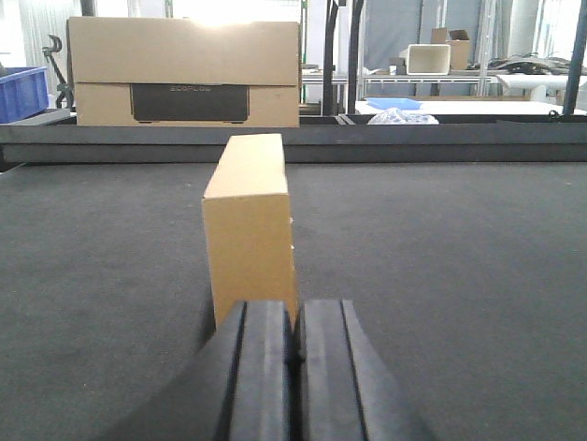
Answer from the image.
Question: Is the package at [250, 234] more than 200 mm from where the picture was taken? (Y/N)
Answer: Y

Question: How far is the surface at [44, 174] to the surface at [412, 157], in millimetres? Leave out the unit.
Answer: 760

Question: Depth to the surface at [206, 353], please. Answer in millimetres. Leave out the unit.
Answer: 96

Question: From this vantage point, how far off is the surface at [169, 209], in millimetres? Leave out the unit.
Answer: 702

Question: Estimate depth: the surface at [198, 198]. Answer in millimetres. Leave out the unit.
Answer: 756

Question: Which object has the greater depth, the surface at [44, 174] or the surface at [66, 242]?
Answer: surface at [44, 174]

